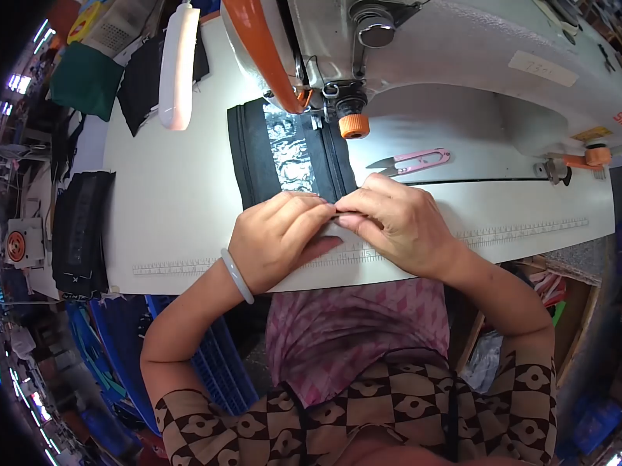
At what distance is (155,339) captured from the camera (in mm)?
244

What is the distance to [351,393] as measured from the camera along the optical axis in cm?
23.6

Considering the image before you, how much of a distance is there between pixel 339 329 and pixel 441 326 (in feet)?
0.784

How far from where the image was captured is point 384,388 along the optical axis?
23.3 centimetres

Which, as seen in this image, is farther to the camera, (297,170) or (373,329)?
(373,329)

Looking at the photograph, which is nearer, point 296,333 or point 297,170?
point 297,170

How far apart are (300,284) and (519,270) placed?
654mm

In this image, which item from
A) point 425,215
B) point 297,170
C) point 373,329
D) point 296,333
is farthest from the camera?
point 296,333

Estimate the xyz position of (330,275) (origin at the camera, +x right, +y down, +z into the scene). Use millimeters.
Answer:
(23, 50, 280)

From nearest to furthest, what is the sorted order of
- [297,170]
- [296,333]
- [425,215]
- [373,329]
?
[425,215]
[297,170]
[373,329]
[296,333]

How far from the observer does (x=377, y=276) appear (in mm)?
271

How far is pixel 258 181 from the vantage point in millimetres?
281

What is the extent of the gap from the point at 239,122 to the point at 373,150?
0.177 metres

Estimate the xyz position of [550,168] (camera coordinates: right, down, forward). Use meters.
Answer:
(0.365, -0.104, 0.216)

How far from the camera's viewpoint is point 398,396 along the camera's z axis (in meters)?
0.214

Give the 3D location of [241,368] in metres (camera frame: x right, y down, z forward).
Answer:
(-0.262, 0.486, 0.740)

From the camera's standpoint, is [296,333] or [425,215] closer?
[425,215]

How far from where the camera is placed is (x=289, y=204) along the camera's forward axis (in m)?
0.218

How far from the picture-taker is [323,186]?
268 mm

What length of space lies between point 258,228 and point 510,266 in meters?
0.728

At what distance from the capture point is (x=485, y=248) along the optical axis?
248mm

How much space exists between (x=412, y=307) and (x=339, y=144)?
339mm

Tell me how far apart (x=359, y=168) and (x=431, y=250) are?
0.129 meters
